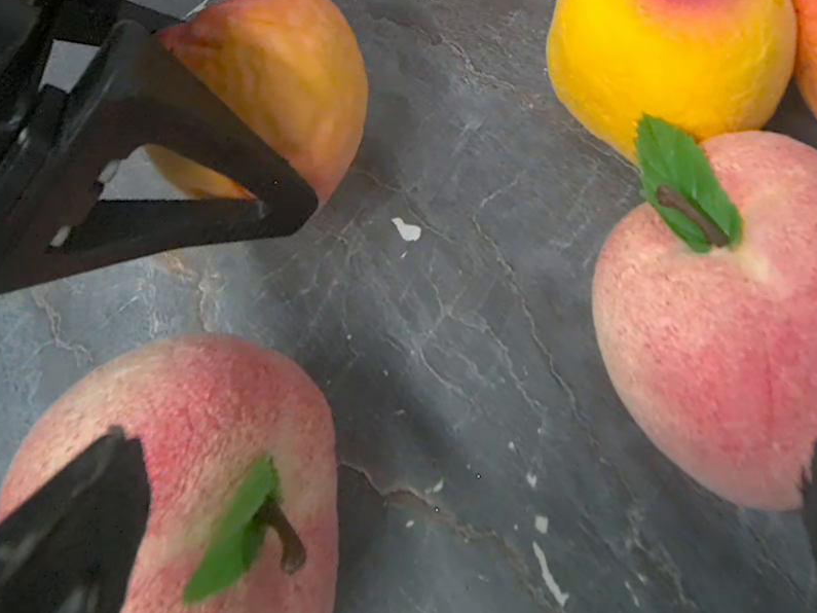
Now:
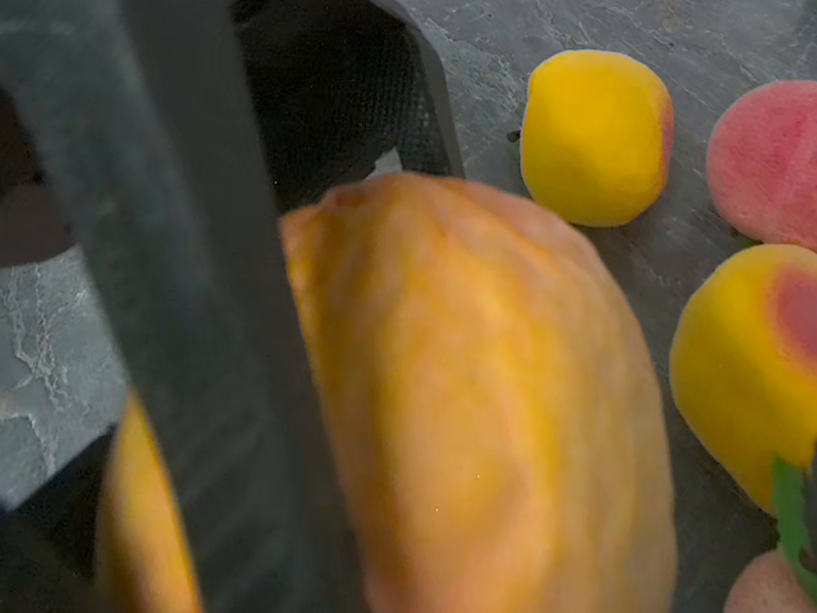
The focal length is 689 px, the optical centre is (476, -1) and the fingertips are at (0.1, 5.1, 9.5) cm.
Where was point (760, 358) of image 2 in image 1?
[621, 23]
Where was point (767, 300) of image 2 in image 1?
out of view
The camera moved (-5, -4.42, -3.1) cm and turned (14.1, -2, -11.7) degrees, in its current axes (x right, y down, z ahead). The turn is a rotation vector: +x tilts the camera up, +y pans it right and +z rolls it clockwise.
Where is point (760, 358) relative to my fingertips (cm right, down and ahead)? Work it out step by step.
Match in image 1: (621, 23)
Lens distortion: small
Corrected for the turn = (621, 23) rotated by (-14.1, 2, 11.7) degrees = (627, 231)
Shift in x = 627 − 760 = -133 px
Pixels from centre = 627 − 476 = 151 px
Depth = (focal length × move right − pixels from centre × move ahead) / shift = (689 × (-5) − 151 × (-3.1)) / (-133) = (-3445 − (-468.1)) / (-133) = -2976.9 / (-133) = 22.4 cm
Right of the camera ≈ 9.2 cm
Down from the camera ≈ 10.9 cm
From the fingertips = (right, down, depth) − fingertips = (9.2, 10.9, 22.4) − (0.1, 5.1, 9.5) = (9.1, 5.8, 12.9) cm
Is that point where the fingertips would close? no
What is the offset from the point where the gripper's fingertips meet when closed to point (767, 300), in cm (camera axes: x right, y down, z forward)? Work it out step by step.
Match in image 1: out of view, so can't triangulate
Depth by eye ≈ 23.0 cm
Right of the camera ≈ 9.7 cm
Down from the camera ≈ 9.4 cm
From the fingertips = (right, down, depth) − fingertips = (9.7, 9.4, 23.0) − (0.1, 5.1, 9.5) = (9.6, 4.3, 13.5) cm
Is that point where the fingertips would close? no
